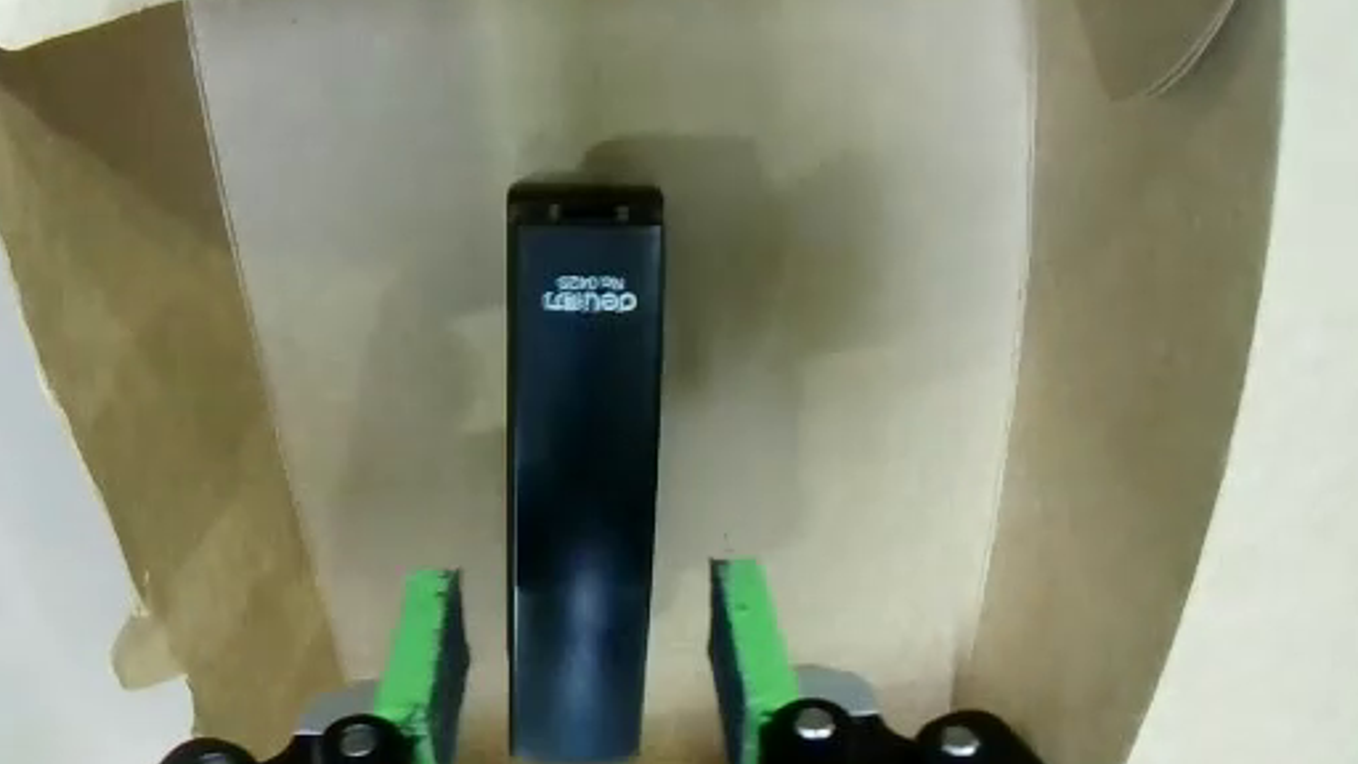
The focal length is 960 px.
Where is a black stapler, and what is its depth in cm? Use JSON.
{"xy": [584, 465], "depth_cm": 17.7}
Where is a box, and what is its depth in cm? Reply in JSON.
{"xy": [1128, 359], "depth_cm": 16.4}
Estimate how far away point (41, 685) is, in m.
0.272
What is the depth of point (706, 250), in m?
0.205
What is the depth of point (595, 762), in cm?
20.0
